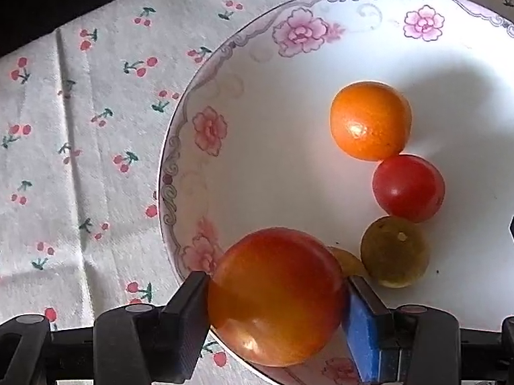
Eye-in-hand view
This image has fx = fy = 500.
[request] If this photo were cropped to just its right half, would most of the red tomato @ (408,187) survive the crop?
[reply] yes
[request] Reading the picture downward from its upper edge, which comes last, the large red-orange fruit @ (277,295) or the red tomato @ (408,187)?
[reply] the large red-orange fruit
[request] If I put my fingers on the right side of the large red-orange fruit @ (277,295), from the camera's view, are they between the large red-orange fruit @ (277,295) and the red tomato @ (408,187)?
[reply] yes
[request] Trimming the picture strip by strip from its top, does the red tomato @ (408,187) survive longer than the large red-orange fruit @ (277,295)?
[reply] no
